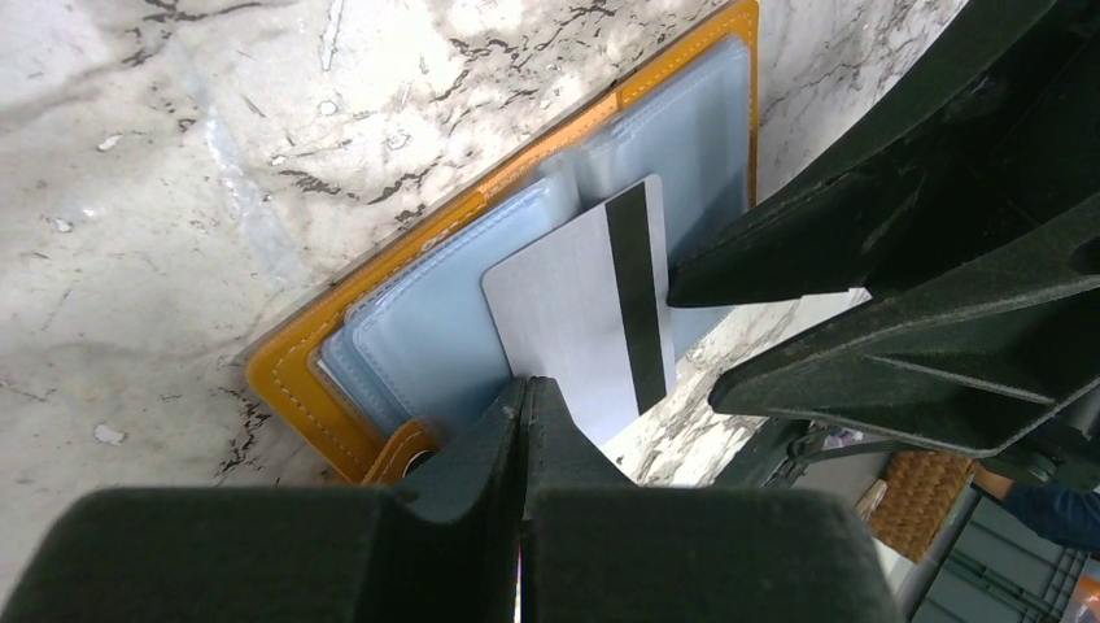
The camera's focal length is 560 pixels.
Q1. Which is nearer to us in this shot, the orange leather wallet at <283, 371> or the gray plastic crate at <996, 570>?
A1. the orange leather wallet

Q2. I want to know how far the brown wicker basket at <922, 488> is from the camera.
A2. 75.5 cm

